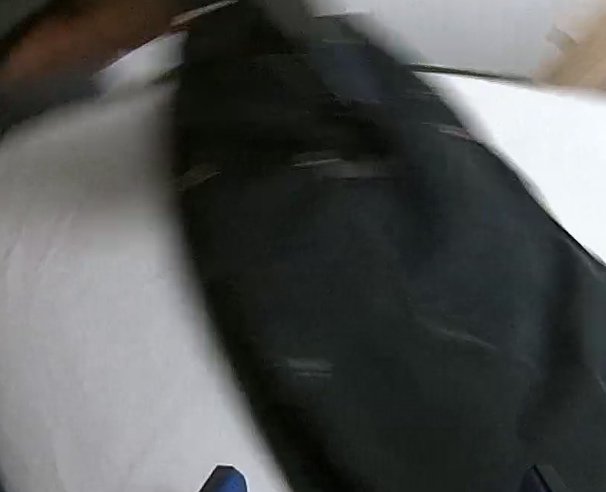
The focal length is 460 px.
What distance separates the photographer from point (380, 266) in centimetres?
18.3

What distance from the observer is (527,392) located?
0.171m

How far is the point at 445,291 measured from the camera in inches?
7.25

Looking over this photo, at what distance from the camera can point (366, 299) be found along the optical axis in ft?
0.575

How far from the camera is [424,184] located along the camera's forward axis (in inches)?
8.44
